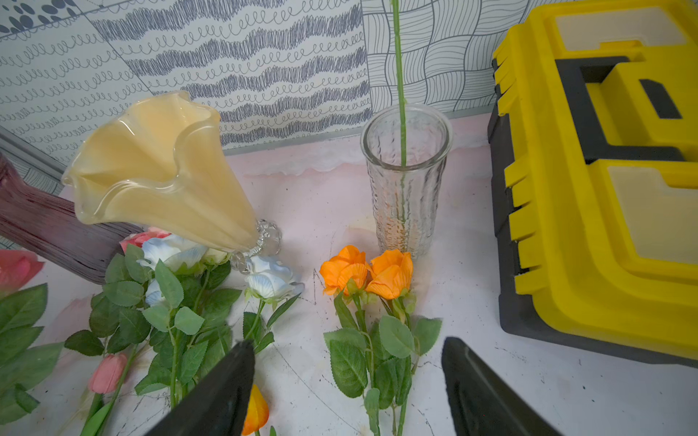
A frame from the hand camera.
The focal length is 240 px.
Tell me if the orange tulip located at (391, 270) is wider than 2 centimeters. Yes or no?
Yes
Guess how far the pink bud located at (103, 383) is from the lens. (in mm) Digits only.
319
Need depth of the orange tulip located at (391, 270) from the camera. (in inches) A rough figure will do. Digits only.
12
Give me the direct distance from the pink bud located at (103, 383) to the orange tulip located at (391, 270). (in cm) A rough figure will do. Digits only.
40
